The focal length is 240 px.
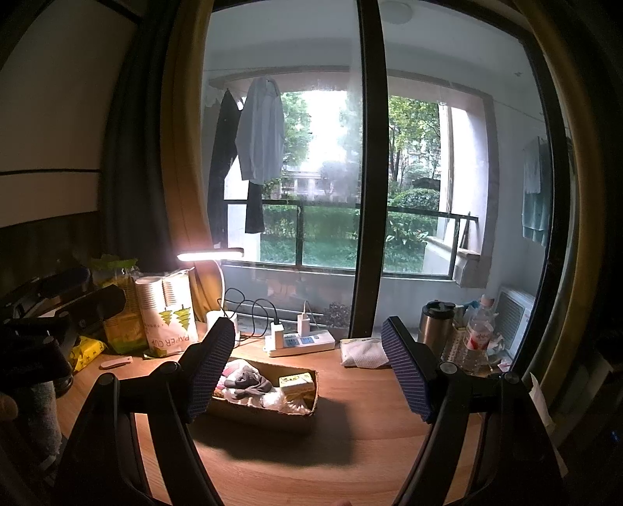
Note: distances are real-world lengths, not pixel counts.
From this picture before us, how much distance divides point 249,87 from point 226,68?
0.509 feet

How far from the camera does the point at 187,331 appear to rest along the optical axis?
0.548 m

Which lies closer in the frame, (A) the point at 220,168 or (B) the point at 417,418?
(B) the point at 417,418

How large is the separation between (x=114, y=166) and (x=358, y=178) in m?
0.761

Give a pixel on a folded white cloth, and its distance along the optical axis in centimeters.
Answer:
(364, 352), 56.5 centimeters

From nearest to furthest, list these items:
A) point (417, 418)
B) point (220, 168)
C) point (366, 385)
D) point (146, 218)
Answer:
point (417, 418) < point (366, 385) < point (146, 218) < point (220, 168)

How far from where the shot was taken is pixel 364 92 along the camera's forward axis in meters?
0.598

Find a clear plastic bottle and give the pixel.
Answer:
[479,335]

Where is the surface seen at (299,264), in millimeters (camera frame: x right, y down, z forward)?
(-27, 34, 780)

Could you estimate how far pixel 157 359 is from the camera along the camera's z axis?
494mm

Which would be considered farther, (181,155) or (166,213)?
(166,213)

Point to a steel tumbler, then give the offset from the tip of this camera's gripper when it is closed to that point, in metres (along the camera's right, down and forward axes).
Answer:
[436,325], offset (0.311, 0.137, 0.373)

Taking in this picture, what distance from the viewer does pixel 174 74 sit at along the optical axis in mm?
451

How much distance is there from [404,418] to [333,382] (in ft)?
0.629

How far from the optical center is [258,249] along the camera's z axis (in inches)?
30.97

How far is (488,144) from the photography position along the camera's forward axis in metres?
0.851

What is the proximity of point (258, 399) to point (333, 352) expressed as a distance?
297mm

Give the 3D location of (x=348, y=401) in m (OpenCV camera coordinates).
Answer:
(0.086, 0.314, 0.435)

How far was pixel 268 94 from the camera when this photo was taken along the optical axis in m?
0.669

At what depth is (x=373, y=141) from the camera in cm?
61.6
